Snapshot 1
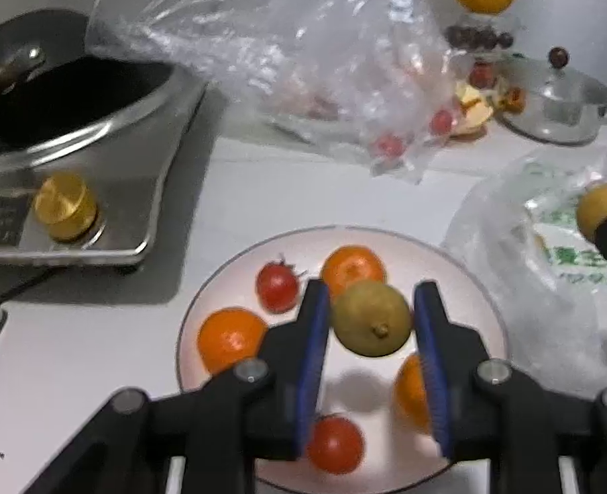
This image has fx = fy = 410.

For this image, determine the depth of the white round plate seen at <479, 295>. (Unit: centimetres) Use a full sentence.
Looking through the camera, the white round plate seen at <479, 295> is about 22.7 cm away.
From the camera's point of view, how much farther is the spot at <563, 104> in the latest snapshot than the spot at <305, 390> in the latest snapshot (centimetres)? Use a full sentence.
From the viewpoint, the spot at <563, 104> in the latest snapshot is farther than the spot at <305, 390> in the latest snapshot by approximately 29.9 cm.
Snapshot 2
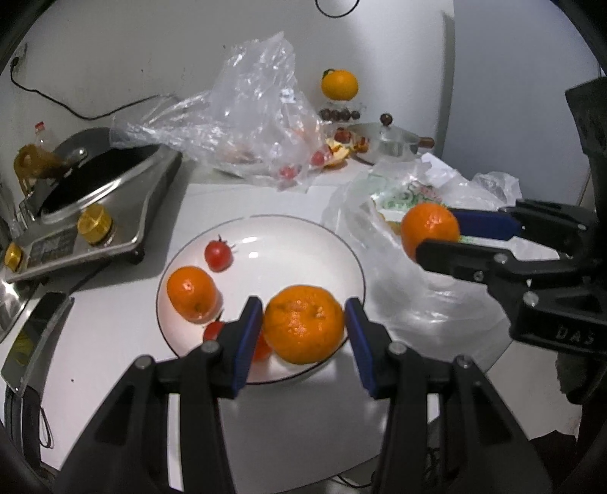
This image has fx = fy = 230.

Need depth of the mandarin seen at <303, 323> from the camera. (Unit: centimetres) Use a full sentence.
The mandarin seen at <303, 323> sits 10.7 cm from the camera.
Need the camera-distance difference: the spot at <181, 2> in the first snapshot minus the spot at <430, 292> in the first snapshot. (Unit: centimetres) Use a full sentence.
The spot at <181, 2> in the first snapshot sits deeper in the scene than the spot at <430, 292> in the first snapshot, by 30.4 cm.
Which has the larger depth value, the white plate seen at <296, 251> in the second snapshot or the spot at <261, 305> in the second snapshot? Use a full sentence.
Of the white plate seen at <296, 251> in the second snapshot and the spot at <261, 305> in the second snapshot, the more remote from the camera is the white plate seen at <296, 251> in the second snapshot.
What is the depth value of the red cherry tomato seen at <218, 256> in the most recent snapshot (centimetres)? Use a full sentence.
The depth at the red cherry tomato seen at <218, 256> in the most recent snapshot is 21.3 cm.
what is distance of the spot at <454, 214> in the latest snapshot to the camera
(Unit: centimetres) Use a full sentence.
Measured from the camera, the spot at <454, 214> in the latest snapshot is 12.8 cm away.
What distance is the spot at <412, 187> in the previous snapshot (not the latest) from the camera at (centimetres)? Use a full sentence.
From where the picture was taken, the spot at <412, 187> in the previous snapshot (not the latest) is about 37.0 cm away.
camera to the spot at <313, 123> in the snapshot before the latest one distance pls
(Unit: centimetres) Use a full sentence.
The camera is separated from the spot at <313, 123> in the snapshot before the latest one by 40.2 cm.
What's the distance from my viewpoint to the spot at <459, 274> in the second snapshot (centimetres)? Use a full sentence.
The range from the camera to the spot at <459, 274> in the second snapshot is 9.6 cm.
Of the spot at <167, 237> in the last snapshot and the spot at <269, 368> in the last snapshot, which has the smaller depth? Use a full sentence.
The nearer to the camera, of the spot at <167, 237> in the last snapshot and the spot at <269, 368> in the last snapshot, is the spot at <269, 368> in the last snapshot.
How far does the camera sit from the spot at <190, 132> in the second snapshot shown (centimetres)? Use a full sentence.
The spot at <190, 132> in the second snapshot shown sits 34.6 cm from the camera.
